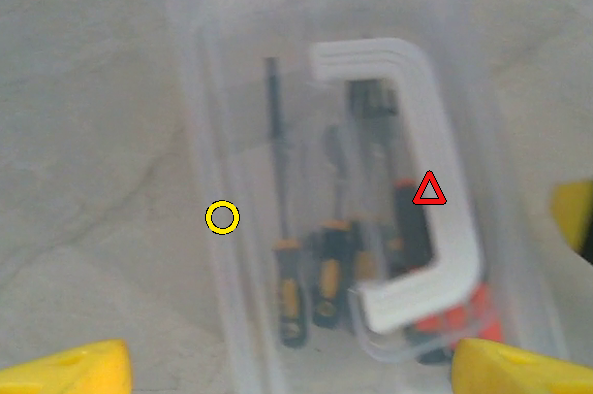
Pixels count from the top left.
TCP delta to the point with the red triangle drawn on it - Right: 6 cm, up: 0 cm, forward: 10 cm
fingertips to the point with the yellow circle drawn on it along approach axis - 21 cm
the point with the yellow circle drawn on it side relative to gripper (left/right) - Left
